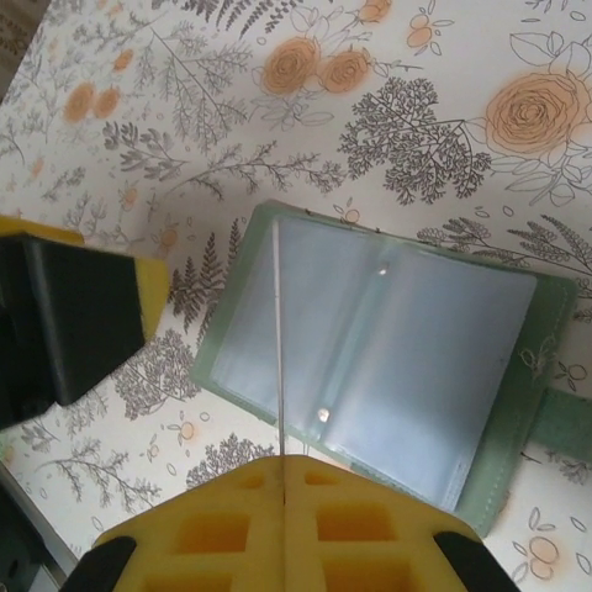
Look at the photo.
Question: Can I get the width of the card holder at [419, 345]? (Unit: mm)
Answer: 102 mm

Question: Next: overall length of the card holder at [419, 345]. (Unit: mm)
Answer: 163 mm

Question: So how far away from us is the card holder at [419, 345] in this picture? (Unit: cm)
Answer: 21 cm

